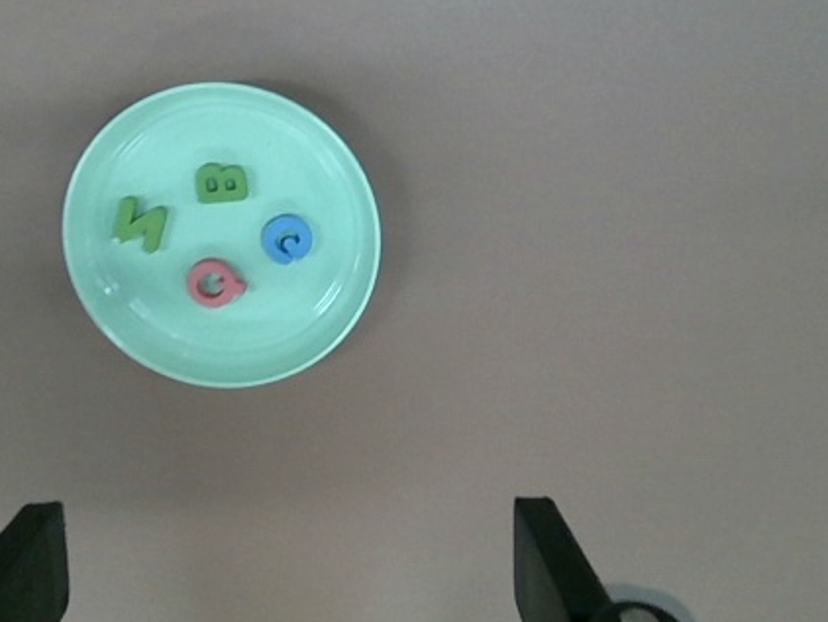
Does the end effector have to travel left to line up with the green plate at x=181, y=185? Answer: yes
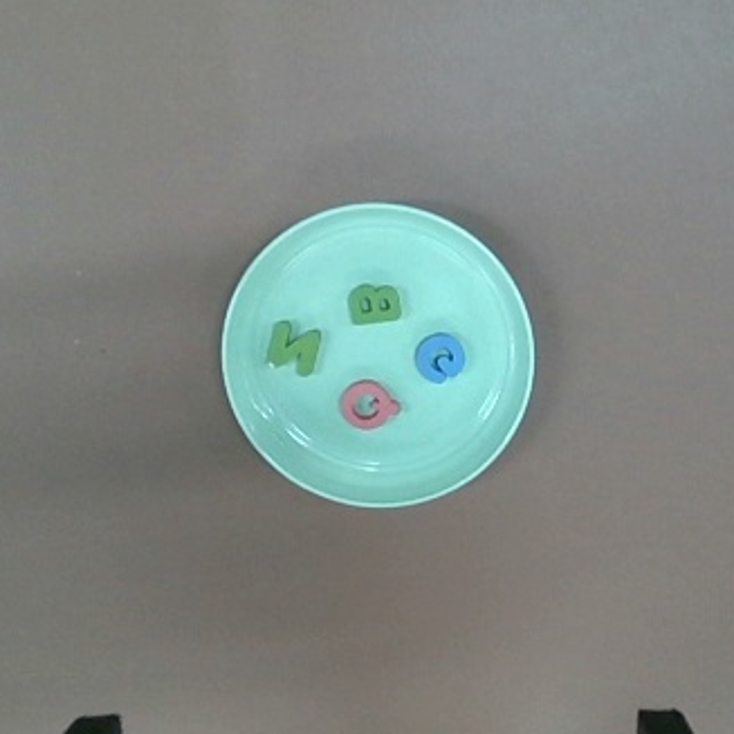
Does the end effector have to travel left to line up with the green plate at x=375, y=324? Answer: yes
